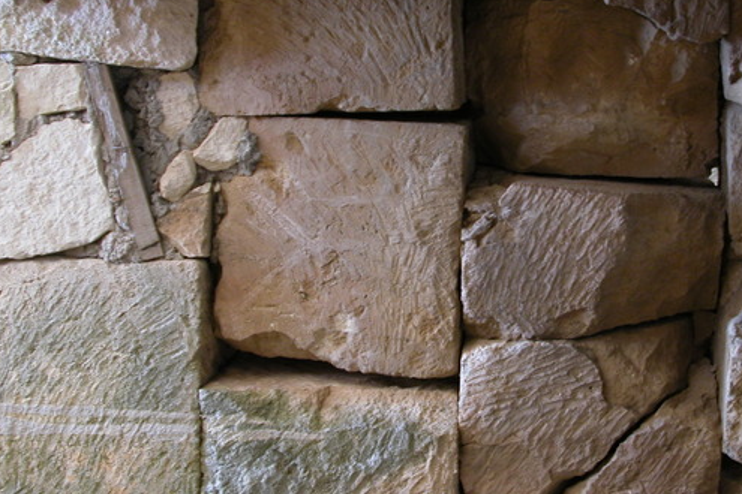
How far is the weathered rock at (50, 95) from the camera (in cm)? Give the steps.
Endpoints: (15, 91), (85, 91)
Real size ~ 13.4 cm
Apparent size = 85 - 15 = 70 px
Focal length ~ 1210 px
Distance = focal length * real size / apparent size = 1210 * 13.4 / 70 = 231.6 cm
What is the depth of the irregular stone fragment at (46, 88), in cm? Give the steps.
Endpoints: (15, 92), (85, 92)
Real size ~ 13.4 cm
Apparent size = 85 - 15 = 70 px
Distance = focal length * real size / apparent size = 1210 * 13.4 / 70 = 231.6 cm
